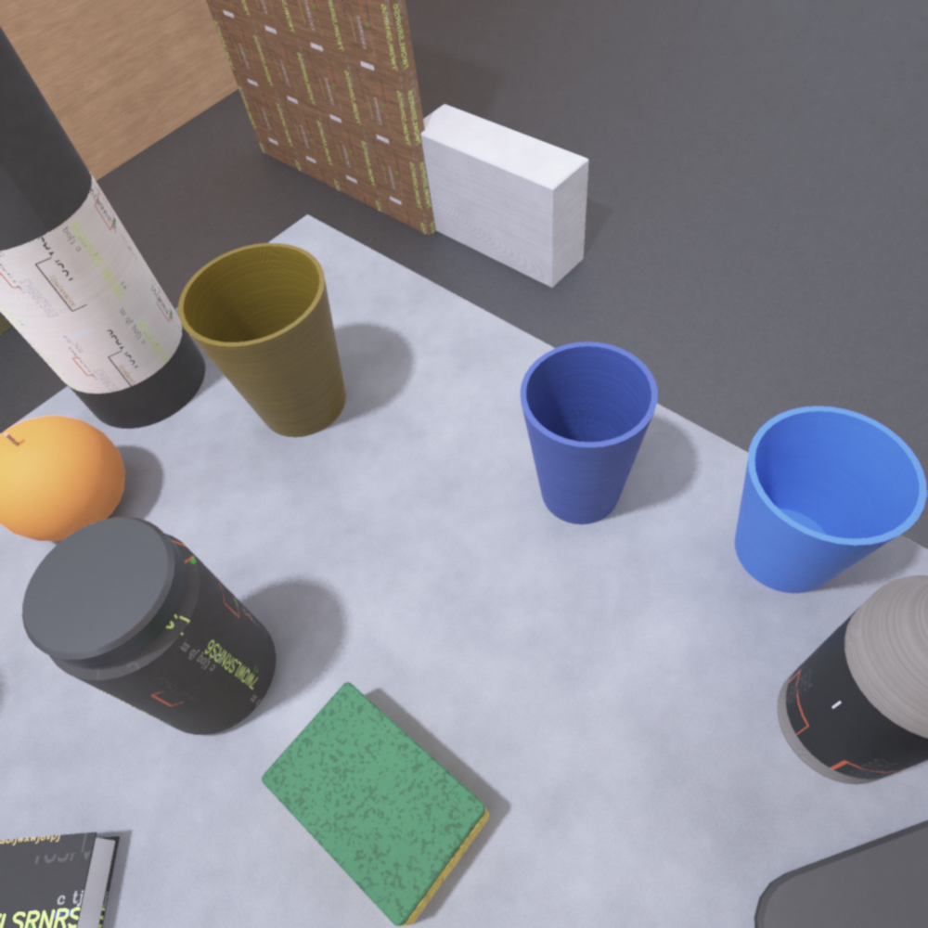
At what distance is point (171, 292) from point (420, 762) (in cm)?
201.4

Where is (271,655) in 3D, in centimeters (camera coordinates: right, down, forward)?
(-10.4, 10.4, 36.8)

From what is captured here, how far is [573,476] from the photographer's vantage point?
13.91 inches

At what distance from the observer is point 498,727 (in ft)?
1.144

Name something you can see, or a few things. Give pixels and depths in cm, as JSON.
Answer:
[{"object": "cup", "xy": [588, 412], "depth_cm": 39.6}, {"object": "jar", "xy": [148, 626], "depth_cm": 26.6}]

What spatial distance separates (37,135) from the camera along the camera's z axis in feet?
1.120

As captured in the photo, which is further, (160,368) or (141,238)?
(141,238)

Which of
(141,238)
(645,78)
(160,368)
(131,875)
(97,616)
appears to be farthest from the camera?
(645,78)

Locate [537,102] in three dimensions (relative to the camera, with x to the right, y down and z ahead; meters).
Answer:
(0.260, -1.274, 2.394)

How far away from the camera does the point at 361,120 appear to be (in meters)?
1.882

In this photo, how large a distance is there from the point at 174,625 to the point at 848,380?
168.9 centimetres

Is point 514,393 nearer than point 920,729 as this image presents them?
No

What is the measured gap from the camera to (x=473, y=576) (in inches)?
15.61

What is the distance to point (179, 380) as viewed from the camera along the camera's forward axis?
18.87 inches

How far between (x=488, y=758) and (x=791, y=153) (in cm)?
229.7

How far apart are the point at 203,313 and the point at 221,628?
0.676 feet

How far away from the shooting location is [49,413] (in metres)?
0.503

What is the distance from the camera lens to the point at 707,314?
1.759 metres
